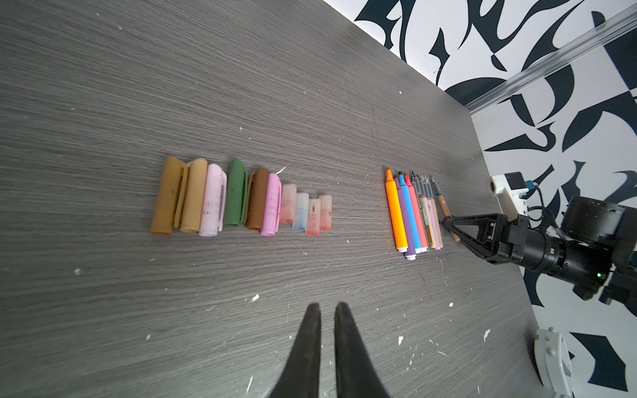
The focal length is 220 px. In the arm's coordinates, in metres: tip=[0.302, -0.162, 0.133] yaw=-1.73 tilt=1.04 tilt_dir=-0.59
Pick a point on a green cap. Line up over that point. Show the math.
Green cap: at (237, 176)
Spot straight below the gripper: (238, 310)
Offset right in the image ≈ -0.022 m
Offset up in the image ≈ 0.105 m
Image right, in the arm's axes = (cos(yaw), sin(yaw)) = (cos(-1.73), sin(-1.73)) = (-0.159, -0.987)
Image up, in the arm's axes = (-sin(yaw), cos(yaw)) = (0.987, -0.159)
Move = offset right × image right + offset up × image up = -0.022 × (-0.159, -0.987) + 0.105 × (0.987, -0.159) = (0.107, 0.005) m
Goal = tip + move = (0.302, -0.162) + (0.107, 0.005) = (0.409, -0.157) m
Length of the move = √(0.107² + 0.005²) = 0.107 m
Lined up before the move (within 0.02 m)? 0.107 ≥ 0.02, so no
